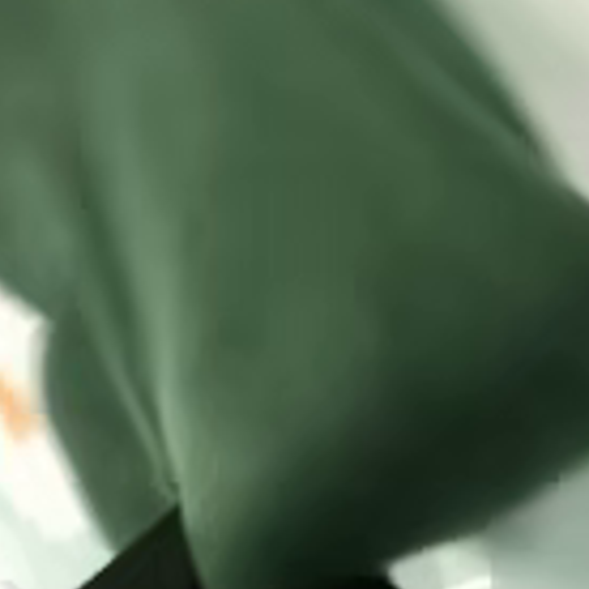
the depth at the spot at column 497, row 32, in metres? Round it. 0.17 m
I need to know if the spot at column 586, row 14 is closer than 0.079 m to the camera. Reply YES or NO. NO
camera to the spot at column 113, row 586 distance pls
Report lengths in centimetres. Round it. 14 cm
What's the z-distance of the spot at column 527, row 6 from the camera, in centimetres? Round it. 17 cm
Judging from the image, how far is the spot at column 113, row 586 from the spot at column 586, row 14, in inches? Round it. 5 in
